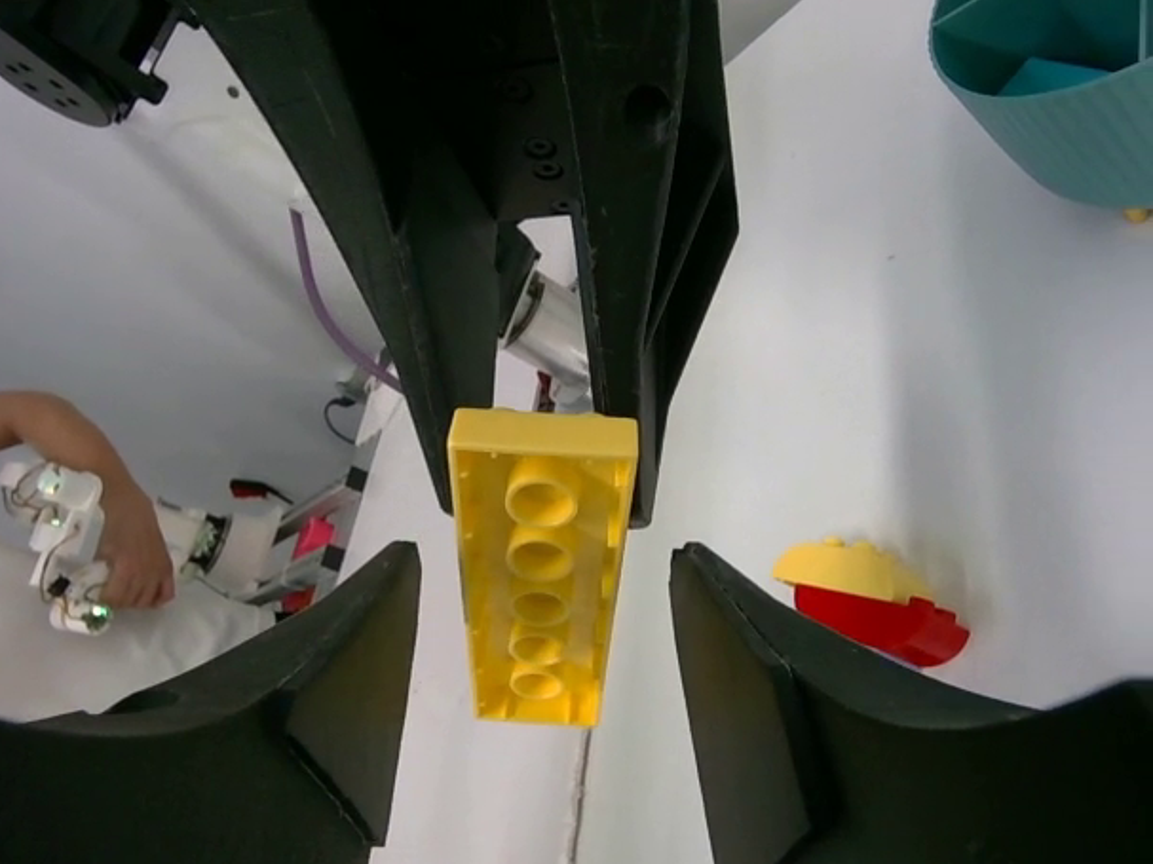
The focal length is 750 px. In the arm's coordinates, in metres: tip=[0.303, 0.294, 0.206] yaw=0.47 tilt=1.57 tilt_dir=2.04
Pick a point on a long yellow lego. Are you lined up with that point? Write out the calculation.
Long yellow lego: at (542, 483)
Where the gripper would land if lowered vertically: (1046, 767)
Gap right in the picture ≈ 0.024 m, after correcting for the viewing angle (in raw pixels, the point is left of the landing spot)
Gap up in the picture ≈ -0.006 m, after correcting for the viewing angle (in raw pixels, the point is above the landing spot)
Picture right, in the arm's axes = (cos(yaw), sin(yaw)) = (cos(0.47), sin(0.47)) = (0.892, 0.453)
Picture up, in the arm's axes = (-sin(yaw), cos(yaw)) = (-0.453, 0.892)
Move = gap right × picture right + gap up × picture up = 0.024 × (0.892, 0.453) + (-0.006) × (-0.453, 0.892) = (0.024, 0.006) m
Target = tip + move = (0.303, 0.294) + (0.024, 0.006) = (0.327, 0.300) m
Distance to move = √(0.024² + 0.006²) = 0.025 m
Lined up (within 0.02 m)? 0.025 ≥ 0.02, so no
